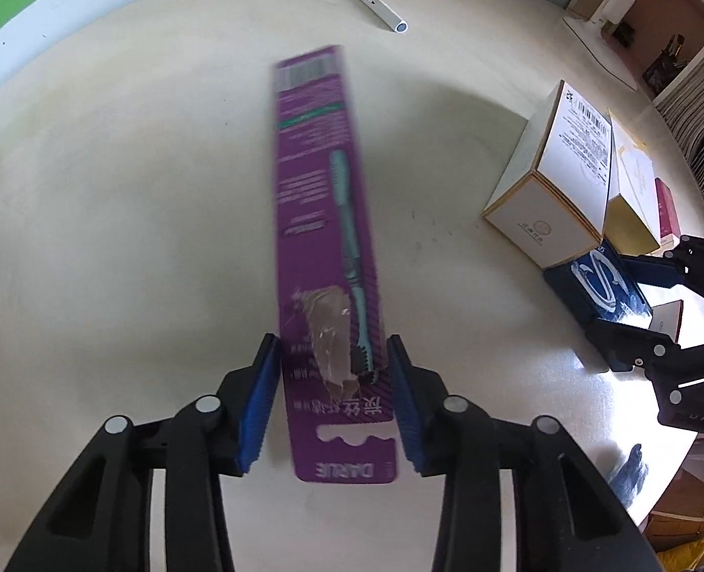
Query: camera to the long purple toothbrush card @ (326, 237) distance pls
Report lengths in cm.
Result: 11.5 centimeters
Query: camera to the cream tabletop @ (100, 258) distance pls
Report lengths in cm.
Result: 11.1 centimeters
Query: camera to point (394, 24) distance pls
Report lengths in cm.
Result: 17.1 centimeters
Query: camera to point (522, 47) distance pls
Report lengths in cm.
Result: 20.7 centimeters
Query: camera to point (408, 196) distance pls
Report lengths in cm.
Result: 14.1 centimeters
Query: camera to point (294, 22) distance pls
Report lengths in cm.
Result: 16.4 centimeters
